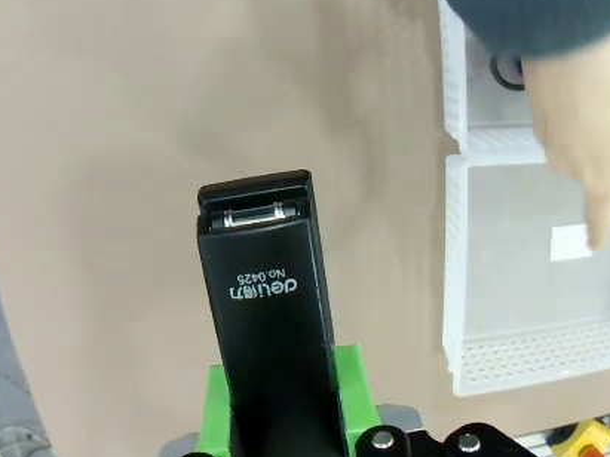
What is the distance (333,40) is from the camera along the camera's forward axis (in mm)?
428

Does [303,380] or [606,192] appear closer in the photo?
[303,380]

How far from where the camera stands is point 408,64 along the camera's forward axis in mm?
441

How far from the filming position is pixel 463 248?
1.369ft

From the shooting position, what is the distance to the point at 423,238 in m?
0.48

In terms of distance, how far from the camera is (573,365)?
50.4 cm

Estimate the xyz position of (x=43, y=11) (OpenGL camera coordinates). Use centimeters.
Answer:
(-20.6, 17.7, -37.3)

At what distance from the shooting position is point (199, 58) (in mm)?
411

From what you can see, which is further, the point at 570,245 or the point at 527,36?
the point at 570,245

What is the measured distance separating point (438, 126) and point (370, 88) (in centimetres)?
7.0

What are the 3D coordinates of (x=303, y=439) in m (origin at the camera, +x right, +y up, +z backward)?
(0.000, -0.055, -0.133)

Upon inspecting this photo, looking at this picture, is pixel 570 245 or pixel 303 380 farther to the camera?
pixel 570 245

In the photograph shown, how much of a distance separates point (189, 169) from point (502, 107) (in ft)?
0.95

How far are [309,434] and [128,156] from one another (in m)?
0.34

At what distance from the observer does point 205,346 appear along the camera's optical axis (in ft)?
1.58

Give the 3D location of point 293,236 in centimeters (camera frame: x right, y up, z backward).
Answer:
(-0.3, -0.2, -12.4)

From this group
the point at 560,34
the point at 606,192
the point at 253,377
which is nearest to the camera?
the point at 253,377

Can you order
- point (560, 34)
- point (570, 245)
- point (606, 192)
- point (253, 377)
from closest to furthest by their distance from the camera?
point (253, 377) → point (560, 34) → point (606, 192) → point (570, 245)

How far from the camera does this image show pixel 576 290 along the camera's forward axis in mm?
547

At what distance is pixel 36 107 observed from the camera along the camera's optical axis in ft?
1.29

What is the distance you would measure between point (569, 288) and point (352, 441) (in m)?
0.52

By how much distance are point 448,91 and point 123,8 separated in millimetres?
271

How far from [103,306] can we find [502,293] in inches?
15.48
